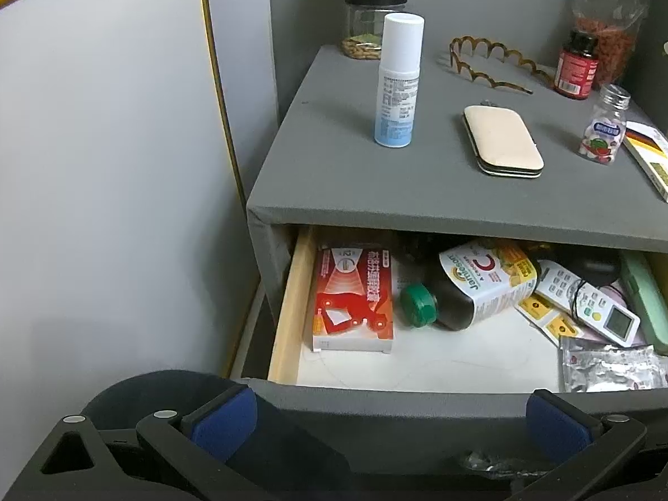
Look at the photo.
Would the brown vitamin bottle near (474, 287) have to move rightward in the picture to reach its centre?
no
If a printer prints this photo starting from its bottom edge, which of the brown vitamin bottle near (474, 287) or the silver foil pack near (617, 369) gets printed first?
the silver foil pack
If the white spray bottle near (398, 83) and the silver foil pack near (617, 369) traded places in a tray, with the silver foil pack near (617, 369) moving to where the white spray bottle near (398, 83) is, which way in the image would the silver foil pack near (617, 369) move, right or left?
left
